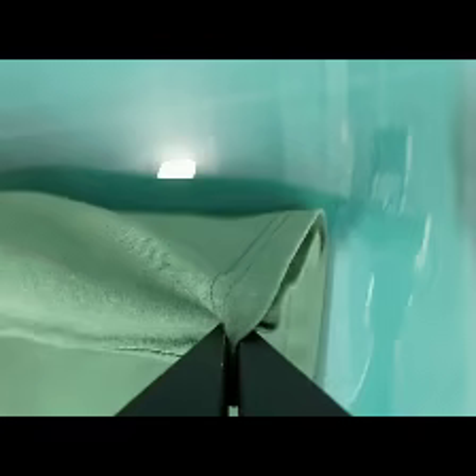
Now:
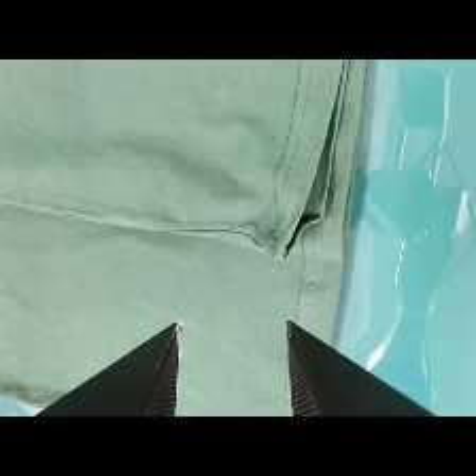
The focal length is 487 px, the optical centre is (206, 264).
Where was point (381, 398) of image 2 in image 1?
on the gripper
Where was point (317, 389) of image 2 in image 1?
on the gripper
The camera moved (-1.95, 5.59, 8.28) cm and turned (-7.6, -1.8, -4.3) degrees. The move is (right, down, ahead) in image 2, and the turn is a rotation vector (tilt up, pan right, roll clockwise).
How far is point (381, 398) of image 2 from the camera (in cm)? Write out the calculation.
Same point in image 1: it moves with the camera, so can't triangulate
Estimated depth ≈ 11.3 cm
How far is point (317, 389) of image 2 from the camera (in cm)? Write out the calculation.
Same point in image 1: it moves with the camera, so can't triangulate
Estimated depth ≈ 13.3 cm
